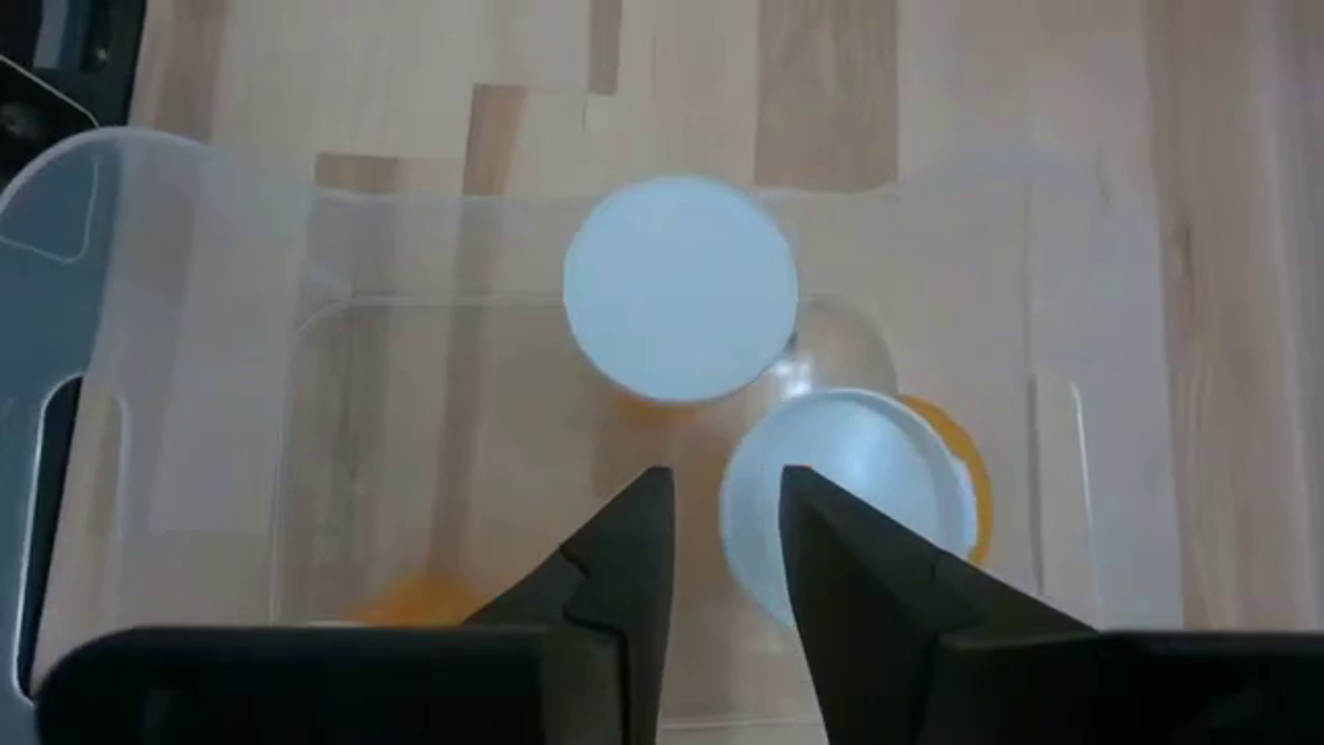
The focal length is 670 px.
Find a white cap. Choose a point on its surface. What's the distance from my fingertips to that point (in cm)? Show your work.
Where the fingertips would meet: pixel (730, 492), depth ≈ 10.9 cm
White cap: pixel (683, 290), depth ≈ 12.6 cm
Ahead = object depth − fingertip depth = 12.6 − 10.9 = 1.7 cm
Right of the fingertips ≈ -0.7 cm
Down from the fingertips ≈ -3.5 cm
Total distance = √(ahead² + right² + down²) = √(1.7² + (-0.7)² + (-3.5)²) = 4.0 cm
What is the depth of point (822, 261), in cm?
20.6
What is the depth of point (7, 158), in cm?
15.8
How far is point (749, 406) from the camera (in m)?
0.197
